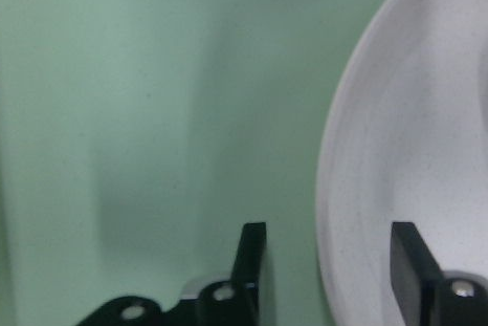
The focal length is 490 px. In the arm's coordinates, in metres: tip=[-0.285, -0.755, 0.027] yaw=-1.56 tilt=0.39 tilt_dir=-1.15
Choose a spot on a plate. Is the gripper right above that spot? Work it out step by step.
Plate: pixel (423, 137)
Spot straight below the gripper: (327, 253)
Offset right in the picture ≈ 0.037 m
Offset up in the picture ≈ 0.037 m
Picture right, in the arm's axes = (cos(yaw), sin(yaw)) = (cos(-1.56), sin(-1.56)) = (0.011, -1.000)
Picture up, in the arm's axes = (-sin(yaw), cos(yaw)) = (1.000, 0.011)
Move = offset right × picture right + offset up × picture up = 0.037 × (0.011, -1.000) + 0.037 × (1.000, 0.011) = (0.037, -0.037) m
Target = tip + move = (-0.285, -0.755) + (0.037, -0.037) = (-0.248, -0.792) m
Length of the move = √(0.037² + (-0.037)²) = 0.052 m
Lined up (within 0.02 m)? 0.052 ≥ 0.02, so no
